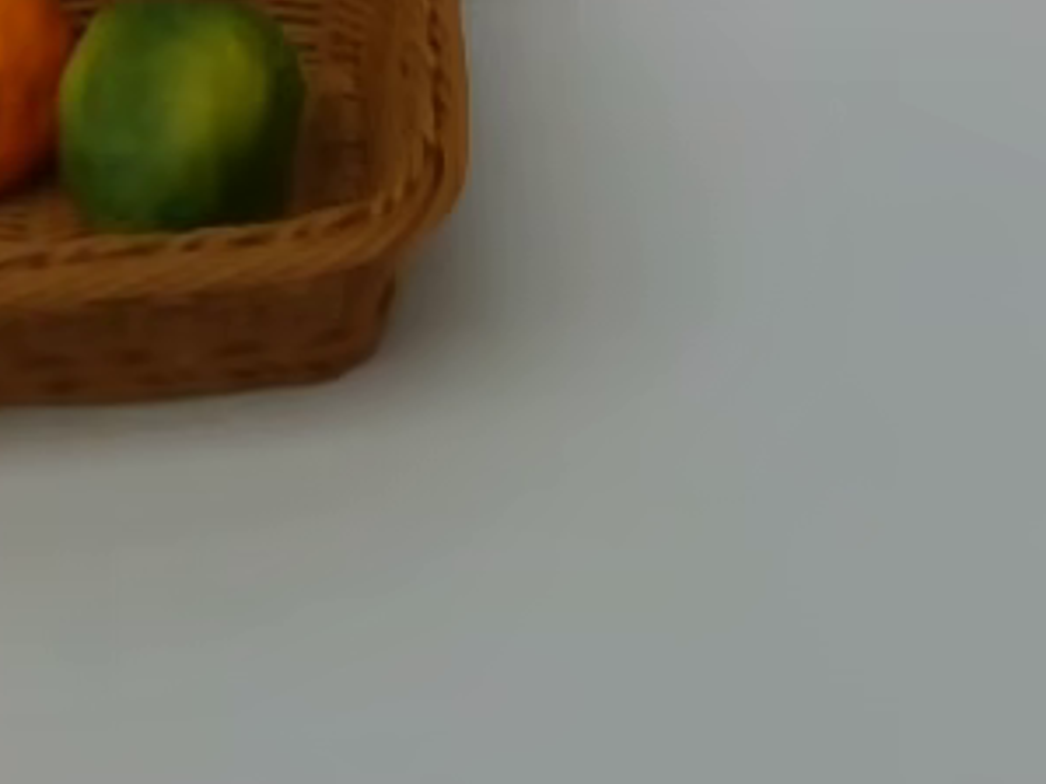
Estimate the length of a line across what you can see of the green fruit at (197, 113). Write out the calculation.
Actual size ≈ 6.3 cm
Edge pixels: (61, 113), (302, 113)
Size in pixels = 302 − 61 = 241 px
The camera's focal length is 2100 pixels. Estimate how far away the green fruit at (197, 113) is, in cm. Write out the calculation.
Depth = focal length × actual size ÷ size in pixels = 2100 × 6.3 ÷ 241 = 54.9 cm
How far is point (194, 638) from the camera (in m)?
0.50
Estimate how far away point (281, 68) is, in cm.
55.8
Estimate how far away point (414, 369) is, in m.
0.56
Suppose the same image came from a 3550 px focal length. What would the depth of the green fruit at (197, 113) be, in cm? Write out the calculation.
Depth = focal length × actual size ÷ size in pixels = 3550 × 6.3 ÷ 241 = 92.8 cm
